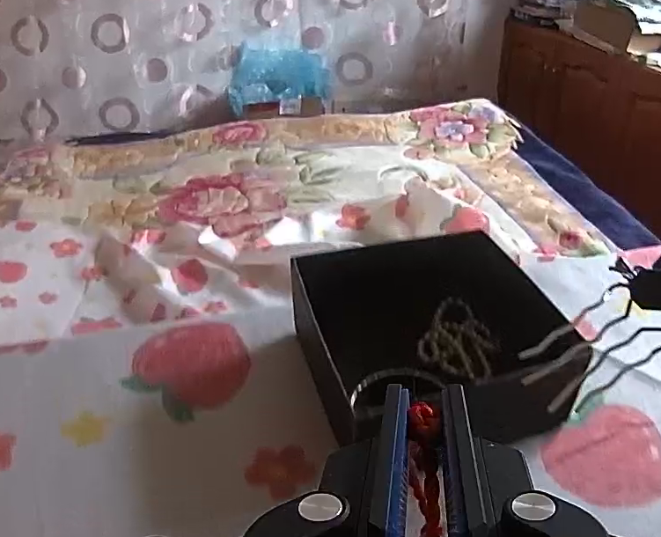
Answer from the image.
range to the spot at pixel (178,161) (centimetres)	125.8
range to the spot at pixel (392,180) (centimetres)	117.4
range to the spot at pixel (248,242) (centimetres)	92.1
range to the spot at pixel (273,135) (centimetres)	135.1
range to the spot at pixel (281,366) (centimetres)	32.3
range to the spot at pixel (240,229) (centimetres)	100.9
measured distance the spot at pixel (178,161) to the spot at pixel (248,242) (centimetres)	46.0
